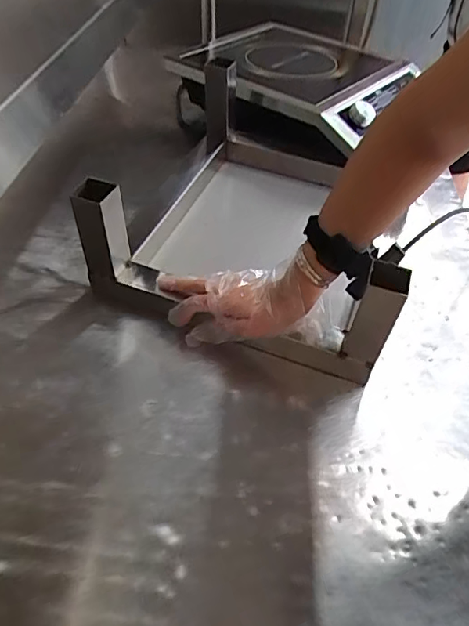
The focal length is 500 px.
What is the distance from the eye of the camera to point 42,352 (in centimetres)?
55.3

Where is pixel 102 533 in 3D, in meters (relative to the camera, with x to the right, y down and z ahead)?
(-0.110, 0.184, 0.417)

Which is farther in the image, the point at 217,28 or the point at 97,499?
the point at 217,28

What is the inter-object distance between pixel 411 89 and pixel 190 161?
44.5 cm

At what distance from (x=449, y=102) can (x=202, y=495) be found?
0.386 meters

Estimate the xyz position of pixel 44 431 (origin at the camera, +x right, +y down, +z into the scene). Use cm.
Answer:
(-18.5, 11.5, 48.6)

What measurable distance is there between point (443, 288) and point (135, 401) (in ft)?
1.396

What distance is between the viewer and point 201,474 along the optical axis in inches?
18.33

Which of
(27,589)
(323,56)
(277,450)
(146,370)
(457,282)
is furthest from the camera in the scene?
(323,56)

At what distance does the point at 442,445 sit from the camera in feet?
1.628

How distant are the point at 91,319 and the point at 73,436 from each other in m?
0.153

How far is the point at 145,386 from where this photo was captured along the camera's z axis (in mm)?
531

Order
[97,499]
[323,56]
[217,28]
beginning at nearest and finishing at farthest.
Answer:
[97,499]
[323,56]
[217,28]

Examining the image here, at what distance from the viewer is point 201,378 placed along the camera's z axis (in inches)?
21.48

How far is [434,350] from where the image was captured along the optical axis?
0.588 metres

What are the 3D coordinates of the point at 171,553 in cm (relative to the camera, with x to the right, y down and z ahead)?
(-5.2, 19.7, 40.9)

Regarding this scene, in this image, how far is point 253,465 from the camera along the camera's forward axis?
0.475 metres

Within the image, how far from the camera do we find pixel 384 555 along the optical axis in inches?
16.57

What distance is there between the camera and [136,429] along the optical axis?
0.493 meters

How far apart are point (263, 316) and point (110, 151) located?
49.9 centimetres

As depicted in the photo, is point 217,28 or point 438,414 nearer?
point 438,414

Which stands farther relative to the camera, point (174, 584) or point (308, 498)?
point (308, 498)

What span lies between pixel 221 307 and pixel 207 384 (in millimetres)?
85
